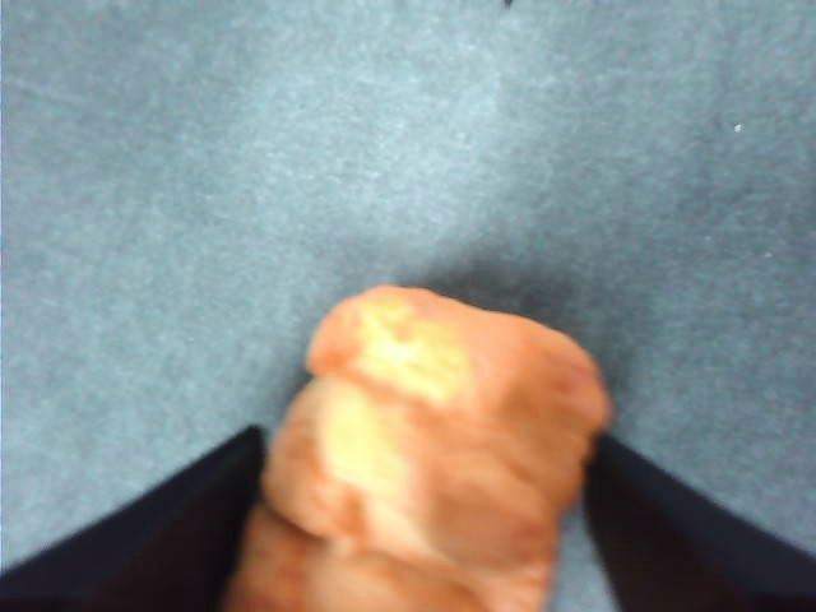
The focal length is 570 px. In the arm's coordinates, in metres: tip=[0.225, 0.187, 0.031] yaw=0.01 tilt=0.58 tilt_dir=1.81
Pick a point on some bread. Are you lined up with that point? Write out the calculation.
Bread: pixel (434, 384)
Going straight down, the gripper lands at: (422, 442)
Gap right in the image: about 0.005 m
Gap up in the image: about 0.011 m
Image right, in the arm's axes = (cos(yaw), sin(yaw)) = (cos(0.01), sin(0.01)) = (1.000, 0.010)
Image up, in the arm's axes = (-sin(yaw), cos(yaw)) = (-0.010, 1.000)
Move = gap right * image right + gap up * image up = 0.005 * (1.000, 0.010) + 0.011 * (-0.010, 1.000) = (0.005, 0.011) m
New position = tip + move = (0.225, 0.187) + (0.005, 0.011) = (0.230, 0.198) m
Length of the move = sqrt(0.005^2 + 0.011^2) = 0.012 m
Lined up (within 0.02 m)? 0.012 < 0.02, so yes
